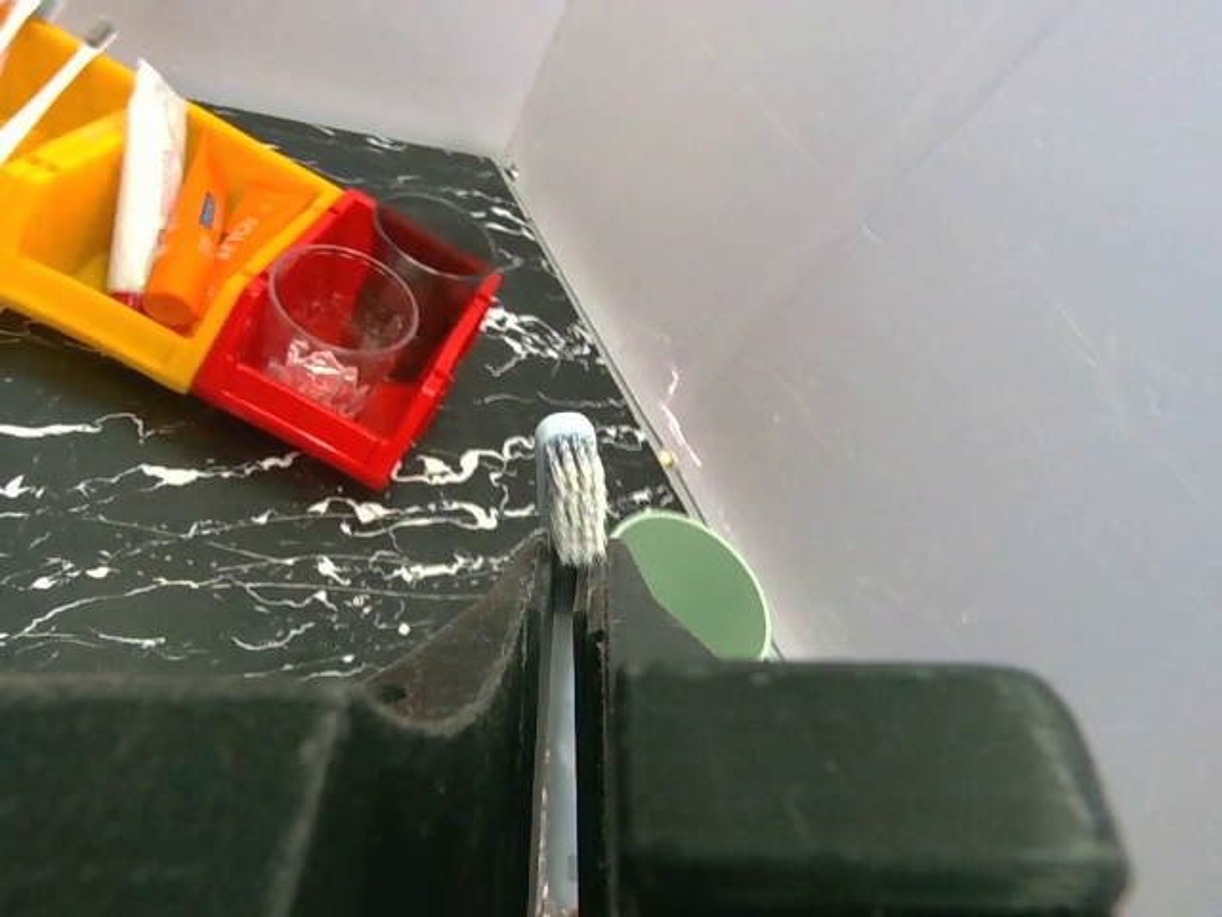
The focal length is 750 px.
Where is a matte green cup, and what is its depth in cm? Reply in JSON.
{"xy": [697, 577], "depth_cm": 37.2}
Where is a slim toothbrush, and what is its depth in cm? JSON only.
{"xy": [52, 86], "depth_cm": 45.7}
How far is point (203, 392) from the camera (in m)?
0.420
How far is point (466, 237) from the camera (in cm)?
50.9
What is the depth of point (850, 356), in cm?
53.1
